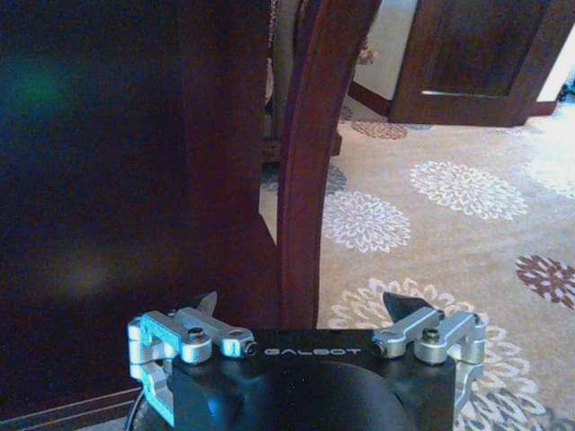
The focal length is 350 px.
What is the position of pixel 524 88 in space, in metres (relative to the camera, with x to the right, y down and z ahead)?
(1.352, -0.729, 1.962)

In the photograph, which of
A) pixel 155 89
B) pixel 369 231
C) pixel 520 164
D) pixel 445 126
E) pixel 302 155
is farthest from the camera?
pixel 445 126

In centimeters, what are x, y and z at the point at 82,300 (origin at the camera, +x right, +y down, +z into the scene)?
(-38.9, 16.0, 67.1)

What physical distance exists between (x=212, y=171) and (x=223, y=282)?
25.6cm

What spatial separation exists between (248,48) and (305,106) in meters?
0.369

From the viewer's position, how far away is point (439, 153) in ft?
5.371

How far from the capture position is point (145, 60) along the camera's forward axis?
577 mm

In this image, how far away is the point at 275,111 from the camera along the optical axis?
1.129 m

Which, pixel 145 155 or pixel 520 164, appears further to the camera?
pixel 520 164

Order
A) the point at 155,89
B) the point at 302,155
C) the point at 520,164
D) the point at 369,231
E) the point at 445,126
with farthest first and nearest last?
the point at 445,126, the point at 520,164, the point at 369,231, the point at 155,89, the point at 302,155

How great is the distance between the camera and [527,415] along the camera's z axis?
2.159 feet

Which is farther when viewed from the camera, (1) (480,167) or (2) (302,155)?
(1) (480,167)

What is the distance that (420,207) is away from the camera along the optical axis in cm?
122.7

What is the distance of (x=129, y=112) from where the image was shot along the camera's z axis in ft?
1.989

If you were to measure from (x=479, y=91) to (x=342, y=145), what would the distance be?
935 mm

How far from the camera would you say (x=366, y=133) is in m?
1.755

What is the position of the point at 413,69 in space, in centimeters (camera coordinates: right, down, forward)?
(66.2, -75.8, 178.5)

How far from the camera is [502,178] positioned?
4.864ft

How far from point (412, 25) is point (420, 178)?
2.722ft

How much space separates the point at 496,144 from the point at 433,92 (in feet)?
1.377

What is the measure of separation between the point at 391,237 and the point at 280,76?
58.9 cm

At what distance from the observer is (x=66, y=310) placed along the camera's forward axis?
65.5 centimetres
